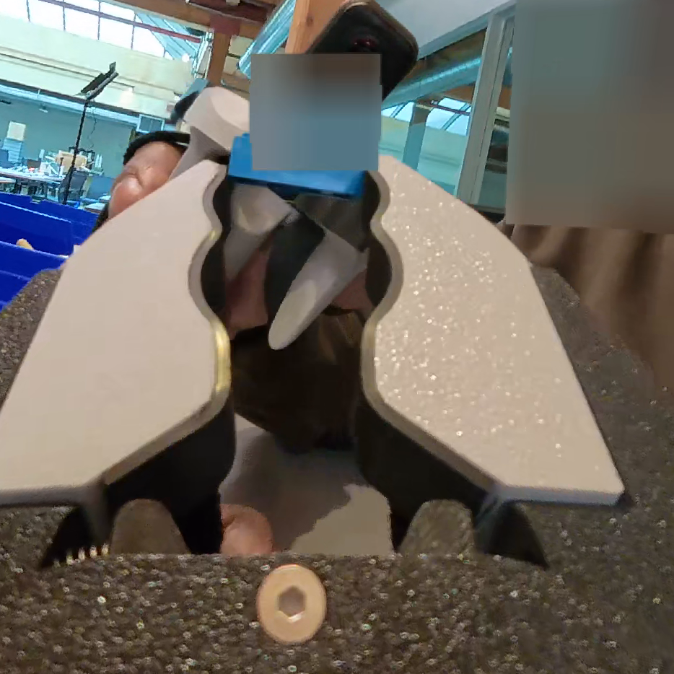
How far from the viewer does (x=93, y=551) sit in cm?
7.1

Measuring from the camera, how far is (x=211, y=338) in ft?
0.269

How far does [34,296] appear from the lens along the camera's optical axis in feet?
0.281

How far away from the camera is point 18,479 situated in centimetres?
6.6

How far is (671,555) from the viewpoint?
0.065 metres

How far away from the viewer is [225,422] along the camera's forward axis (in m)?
0.077

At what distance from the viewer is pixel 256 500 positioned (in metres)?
0.390

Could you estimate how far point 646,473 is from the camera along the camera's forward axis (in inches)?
2.82

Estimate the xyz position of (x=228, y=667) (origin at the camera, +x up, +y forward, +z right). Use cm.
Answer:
(-2.5, 5.3, -0.9)

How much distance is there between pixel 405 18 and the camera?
4.132m

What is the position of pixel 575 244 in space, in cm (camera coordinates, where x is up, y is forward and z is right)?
(6.4, 38.0, 15.1)
